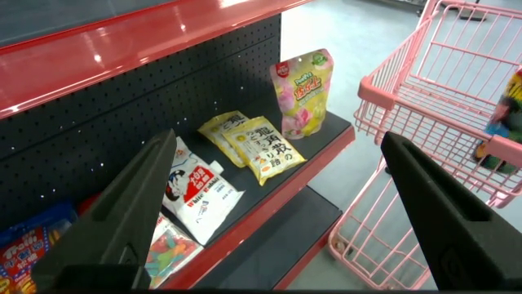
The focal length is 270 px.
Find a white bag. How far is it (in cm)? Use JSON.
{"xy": [201, 197], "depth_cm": 53.3}
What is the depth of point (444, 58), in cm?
201.3
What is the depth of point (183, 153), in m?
0.599
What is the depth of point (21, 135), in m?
0.461
